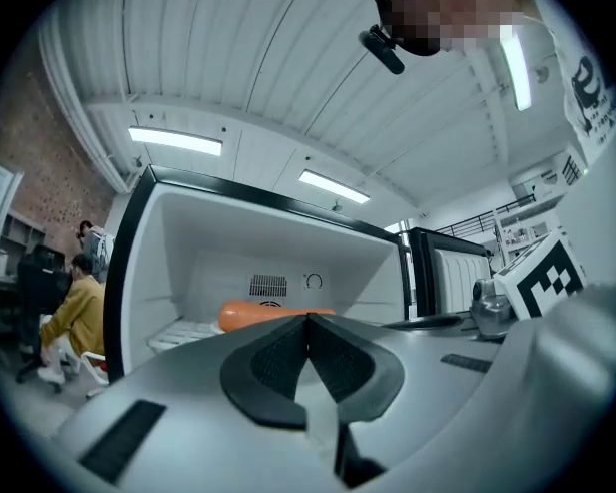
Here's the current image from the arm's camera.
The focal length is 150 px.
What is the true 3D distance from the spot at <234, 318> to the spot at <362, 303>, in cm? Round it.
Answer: 26 centimetres.
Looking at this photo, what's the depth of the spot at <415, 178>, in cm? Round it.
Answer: 219 centimetres.
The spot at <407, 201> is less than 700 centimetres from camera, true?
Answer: Yes.
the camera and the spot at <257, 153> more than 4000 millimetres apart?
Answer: No.
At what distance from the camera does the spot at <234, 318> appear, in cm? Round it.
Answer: 17 centimetres.
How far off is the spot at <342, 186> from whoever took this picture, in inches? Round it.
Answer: 80 inches.
